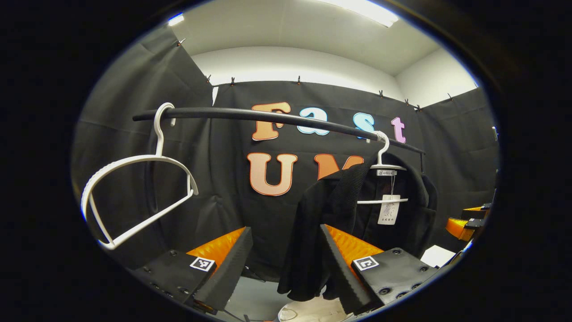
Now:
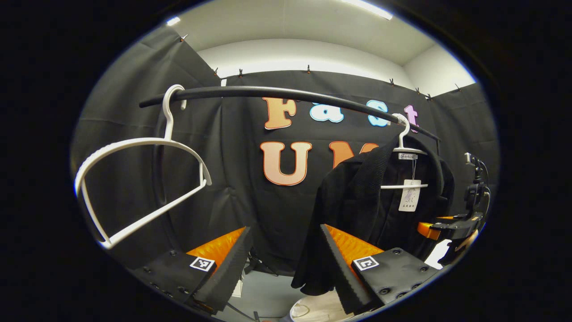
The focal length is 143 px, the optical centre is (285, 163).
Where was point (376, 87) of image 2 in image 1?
[365, 99]
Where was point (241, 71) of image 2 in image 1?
[233, 80]
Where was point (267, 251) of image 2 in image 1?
[254, 257]
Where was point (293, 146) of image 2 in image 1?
[279, 157]
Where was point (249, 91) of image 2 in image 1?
[235, 114]
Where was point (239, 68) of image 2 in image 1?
[232, 76]
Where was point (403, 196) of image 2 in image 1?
[382, 210]
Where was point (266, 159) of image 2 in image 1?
[252, 170]
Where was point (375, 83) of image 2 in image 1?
[364, 95]
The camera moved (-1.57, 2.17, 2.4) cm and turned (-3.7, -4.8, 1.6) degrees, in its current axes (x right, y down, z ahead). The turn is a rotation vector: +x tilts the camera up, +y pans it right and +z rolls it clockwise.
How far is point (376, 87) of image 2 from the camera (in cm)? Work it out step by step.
In image 1: (365, 99)
Lens distortion: too large to triangulate
Estimated depth: about 83.5 cm
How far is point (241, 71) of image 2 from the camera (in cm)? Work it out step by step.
In image 1: (233, 80)
Lens distortion: too large to triangulate
Estimated depth: about 106.3 cm
